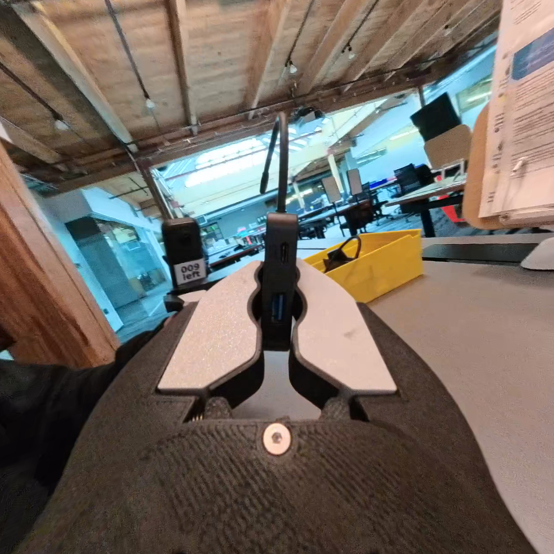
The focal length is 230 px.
What is the Euclidean distance between the switch located at [280, 270] and pixel [258, 26]? Reply in plain English.
Going straight from the switch located at [280, 270] to pixel [258, 26] covers 4573 millimetres.
Could you check which is nearer to the camera, the switch located at [280, 270] or the yellow bin located at [386, 263]? Reply in plain English.
Looking at the switch located at [280, 270] and the yellow bin located at [386, 263], what sits nearer the lens is the switch.
Checking: how far is pixel [31, 522] from my camera right now? Reply in plain English.
Seen from the camera, pixel [31, 522] lies at a depth of 215 millimetres.
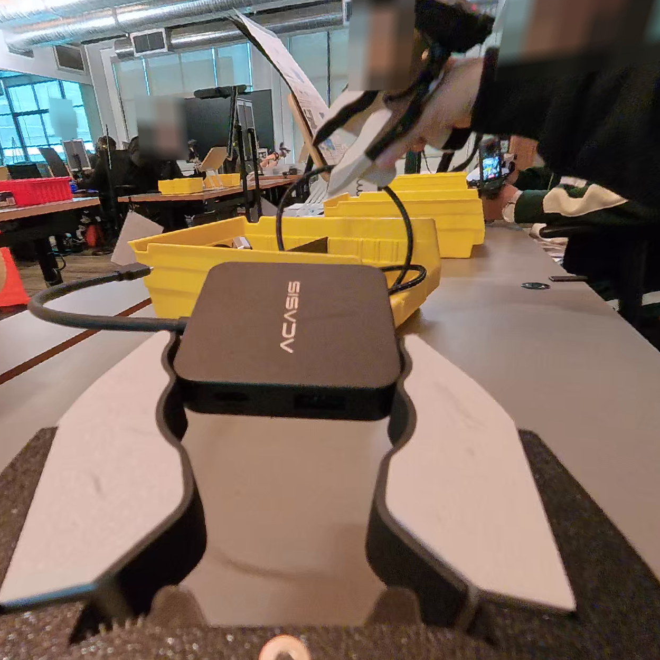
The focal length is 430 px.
What is the Euclidean distance between the black switch located at [286, 332] and the grey table located at [549, 414]? Reply in plain English.
Going straight from the black switch located at [286, 332] to the grey table located at [549, 414] covers 266 millimetres.
Could you check which is nearer to the camera, the grey table located at [549, 414] or the black switch located at [286, 332]? Reply in plain English.
Looking at the grey table located at [549, 414] and the black switch located at [286, 332], what sits nearer the lens is the black switch.
Checking: how far is pixel [348, 612] from my camera right now? Reply in plain English.
Seen from the camera, pixel [348, 612] lies at a depth of 172 millimetres.
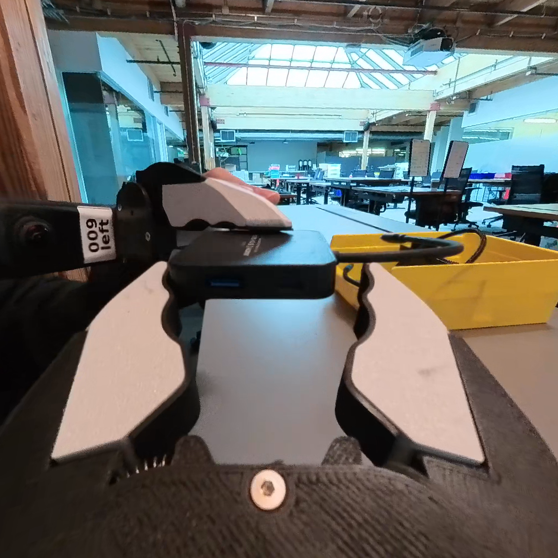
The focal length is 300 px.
What is the Euclidean distance between the black HDMI switch located at [250, 259] and the yellow bin located at [471, 294]? Reply in plain English.
Going straight from the black HDMI switch located at [250, 259] to the yellow bin located at [471, 294] covers 399 millimetres.
Could you check which is nearer to the camera, the black HDMI switch located at [250, 259] or the grey table located at [266, 368]? Reply in plain English.
Looking at the black HDMI switch located at [250, 259] and the grey table located at [266, 368], what sits nearer the lens is the black HDMI switch.
Checking: how far is the yellow bin located at [471, 294] from my camera right now? Reply in plain English.
Seen from the camera, the yellow bin located at [471, 294] lies at a depth of 409 millimetres.
